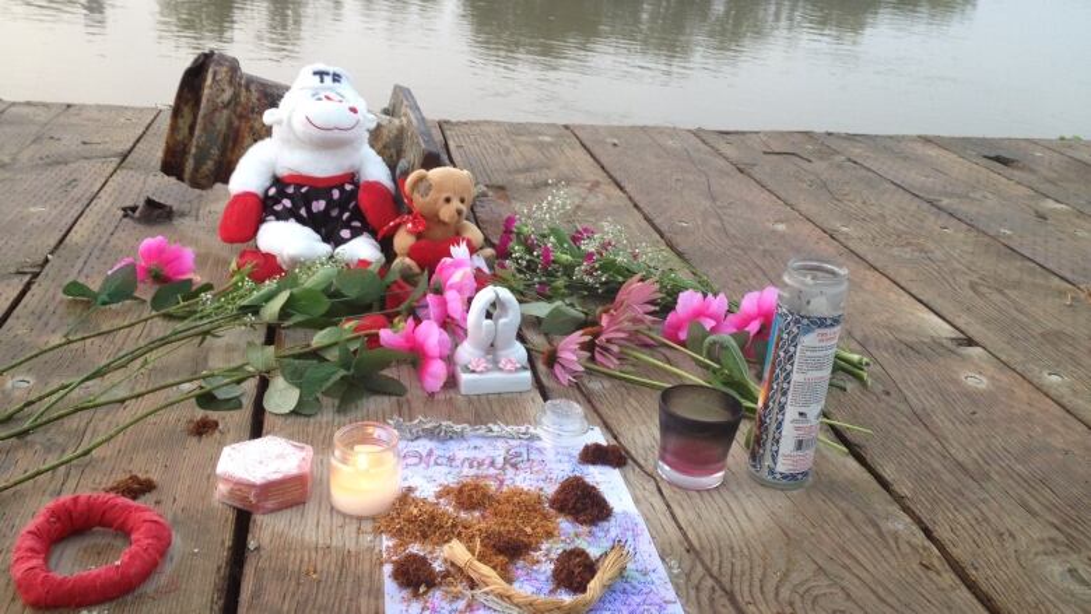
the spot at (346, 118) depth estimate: 1.75 m
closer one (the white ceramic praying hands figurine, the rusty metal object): the white ceramic praying hands figurine
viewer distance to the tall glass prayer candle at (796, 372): 1.39 m
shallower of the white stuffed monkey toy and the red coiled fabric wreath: the red coiled fabric wreath
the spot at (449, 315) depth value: 1.61 m
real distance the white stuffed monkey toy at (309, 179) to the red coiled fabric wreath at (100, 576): 0.66 m
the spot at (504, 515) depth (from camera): 1.36 m
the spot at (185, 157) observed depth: 1.91 m
